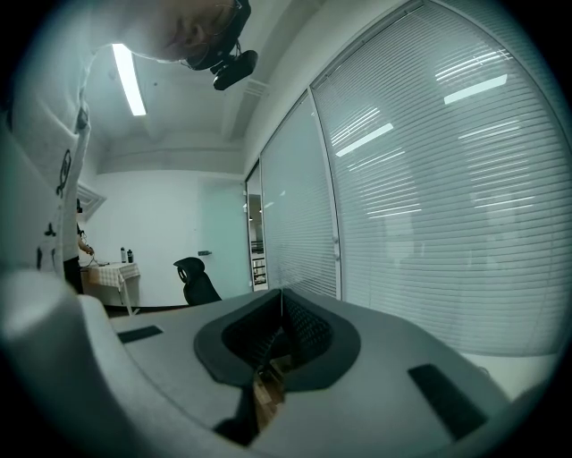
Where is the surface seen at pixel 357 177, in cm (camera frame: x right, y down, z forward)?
(34.2, -22.8, 58.2)

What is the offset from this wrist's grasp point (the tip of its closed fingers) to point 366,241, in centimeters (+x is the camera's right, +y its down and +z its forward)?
(37.4, 2.0, 45.3)

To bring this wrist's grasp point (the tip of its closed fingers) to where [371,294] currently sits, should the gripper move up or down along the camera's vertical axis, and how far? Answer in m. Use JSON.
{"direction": "down", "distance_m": 0.272}

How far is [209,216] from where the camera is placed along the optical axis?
2221 mm

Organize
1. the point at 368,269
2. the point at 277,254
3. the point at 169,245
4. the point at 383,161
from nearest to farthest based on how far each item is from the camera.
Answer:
the point at 383,161, the point at 368,269, the point at 277,254, the point at 169,245

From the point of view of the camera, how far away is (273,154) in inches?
54.30

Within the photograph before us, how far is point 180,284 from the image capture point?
1.847 metres

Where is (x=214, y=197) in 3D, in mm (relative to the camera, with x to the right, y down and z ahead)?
(-1337, -517, 2296)

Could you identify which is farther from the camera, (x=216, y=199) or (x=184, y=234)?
(x=216, y=199)

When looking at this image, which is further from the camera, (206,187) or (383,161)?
(206,187)

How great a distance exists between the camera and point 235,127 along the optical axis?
7.627 ft

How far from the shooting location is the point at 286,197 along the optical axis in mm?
1164

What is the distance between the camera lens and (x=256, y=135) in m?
1.871

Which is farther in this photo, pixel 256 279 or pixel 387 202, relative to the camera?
pixel 256 279

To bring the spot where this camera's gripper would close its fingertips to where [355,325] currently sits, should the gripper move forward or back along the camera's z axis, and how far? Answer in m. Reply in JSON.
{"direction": "back", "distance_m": 0.051}

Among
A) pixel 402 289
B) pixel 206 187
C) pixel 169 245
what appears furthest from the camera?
pixel 206 187

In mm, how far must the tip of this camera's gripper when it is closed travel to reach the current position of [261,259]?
2566

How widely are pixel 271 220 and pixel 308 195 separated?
65.5 centimetres

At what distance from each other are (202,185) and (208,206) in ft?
1.372

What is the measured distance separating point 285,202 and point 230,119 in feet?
7.102

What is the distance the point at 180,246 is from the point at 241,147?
2357 mm

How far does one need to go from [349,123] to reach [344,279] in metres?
0.837

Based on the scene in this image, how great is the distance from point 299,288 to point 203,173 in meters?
2.574

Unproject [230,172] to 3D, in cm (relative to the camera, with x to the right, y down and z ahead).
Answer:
(-112.7, -106.2, 248.9)

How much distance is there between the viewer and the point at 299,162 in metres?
0.977

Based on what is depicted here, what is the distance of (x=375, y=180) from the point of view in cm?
50.8

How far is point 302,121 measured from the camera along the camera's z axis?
909mm
